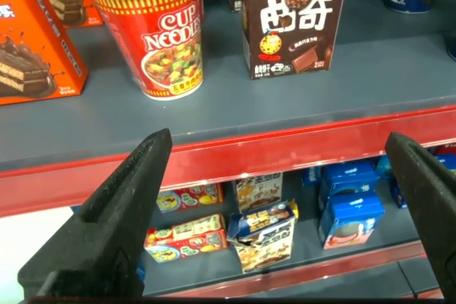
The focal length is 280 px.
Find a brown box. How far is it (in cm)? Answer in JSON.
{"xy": [289, 25], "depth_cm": 26.1}
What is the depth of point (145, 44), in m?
0.217
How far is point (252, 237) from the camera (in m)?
0.460
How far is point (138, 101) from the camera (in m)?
0.270
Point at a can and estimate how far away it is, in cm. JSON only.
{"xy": [154, 25], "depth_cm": 20.5}
